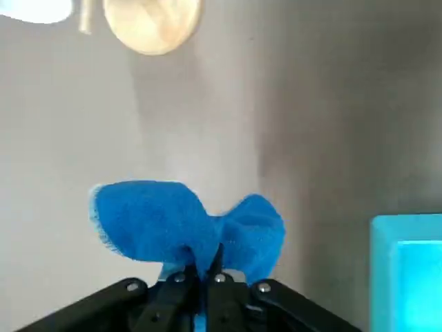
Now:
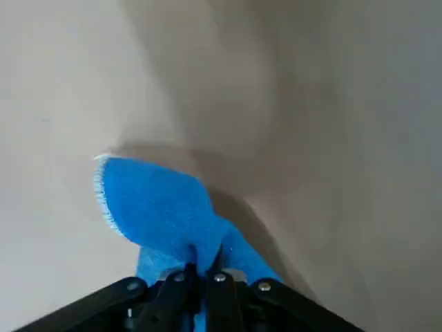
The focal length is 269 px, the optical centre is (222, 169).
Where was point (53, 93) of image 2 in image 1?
[97, 100]
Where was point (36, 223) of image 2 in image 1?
[77, 154]
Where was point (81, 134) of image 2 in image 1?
[106, 120]
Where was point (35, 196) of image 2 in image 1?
[79, 142]
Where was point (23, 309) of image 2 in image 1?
[62, 193]
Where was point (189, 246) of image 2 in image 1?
moved
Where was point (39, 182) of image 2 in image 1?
[83, 136]
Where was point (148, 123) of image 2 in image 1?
[134, 122]
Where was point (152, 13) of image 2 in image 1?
[143, 79]
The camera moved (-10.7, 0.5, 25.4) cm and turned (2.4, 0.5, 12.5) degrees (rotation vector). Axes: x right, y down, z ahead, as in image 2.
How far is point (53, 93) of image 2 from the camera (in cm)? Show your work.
Match in image 1: (97, 100)
Lens distortion: small
Corrected for the turn = (97, 100) rotated by (-2.4, -0.5, -12.5) degrees = (84, 140)
Disparity in y = 140 - 93 = 47 px
Pixels from centre = 140 - 169 = -29 px
Depth = (focal length * move down - pixels from centre * move ahead) / disparity = (269 * 0.5 - (-29) * 25.4) / 47 = (134.5 - (-736.6)) / 47 = 871.1 / 47 = 18.5 cm
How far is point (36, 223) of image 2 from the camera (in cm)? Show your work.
Match in image 1: (77, 154)
Lens distortion: small
Corrected for the turn = (77, 154) rotated by (-2.4, -0.5, -12.5) degrees = (75, 197)
Disparity in x = 75 - 36 = 39 px
Pixels from centre = 75 - 222 = -147 px
Depth = (focal length * move right - pixels from centre * move ahead) / disparity = (269 * (-10.7) - (-147) * 25.4) / 39 = (-2878.3 - (-3733.8)) / 39 = 855.5 / 39 = 21.9 cm
